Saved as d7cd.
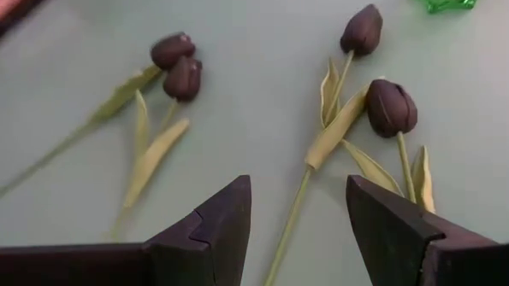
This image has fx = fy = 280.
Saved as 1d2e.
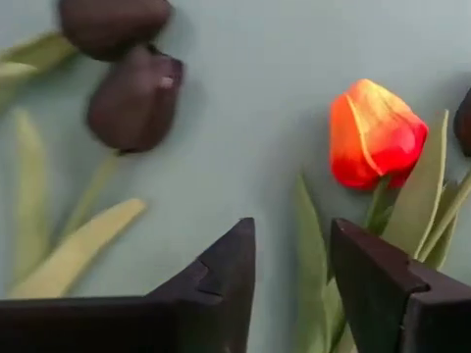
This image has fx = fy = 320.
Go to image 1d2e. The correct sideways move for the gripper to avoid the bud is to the right.
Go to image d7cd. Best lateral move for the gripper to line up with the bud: right.
